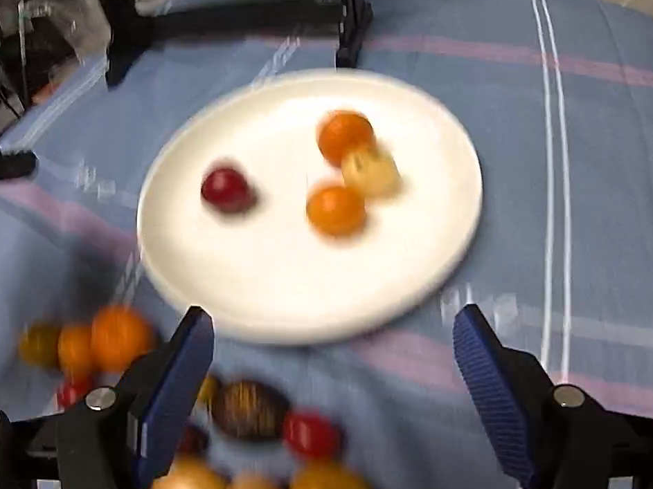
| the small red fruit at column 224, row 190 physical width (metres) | 0.039 |
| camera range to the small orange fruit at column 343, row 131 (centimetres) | 31.7 |
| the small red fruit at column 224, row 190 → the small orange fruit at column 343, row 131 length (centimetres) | 9.9 |
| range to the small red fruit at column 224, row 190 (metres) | 0.298 |
